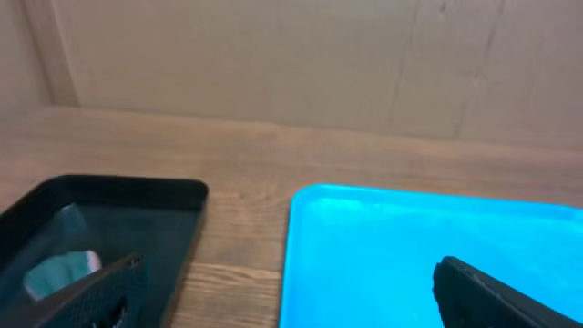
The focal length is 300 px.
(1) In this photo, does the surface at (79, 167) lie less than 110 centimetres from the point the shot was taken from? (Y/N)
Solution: Y
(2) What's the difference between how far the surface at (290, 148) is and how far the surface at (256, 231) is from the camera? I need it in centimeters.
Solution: 19 centimetres
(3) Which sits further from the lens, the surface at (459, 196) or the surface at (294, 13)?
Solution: The surface at (294, 13)
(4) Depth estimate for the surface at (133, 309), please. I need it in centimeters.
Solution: 9 centimetres
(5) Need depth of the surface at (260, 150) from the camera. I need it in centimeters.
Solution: 51 centimetres
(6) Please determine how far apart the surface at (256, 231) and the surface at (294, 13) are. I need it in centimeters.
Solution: 40 centimetres
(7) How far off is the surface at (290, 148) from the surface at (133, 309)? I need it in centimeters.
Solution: 45 centimetres
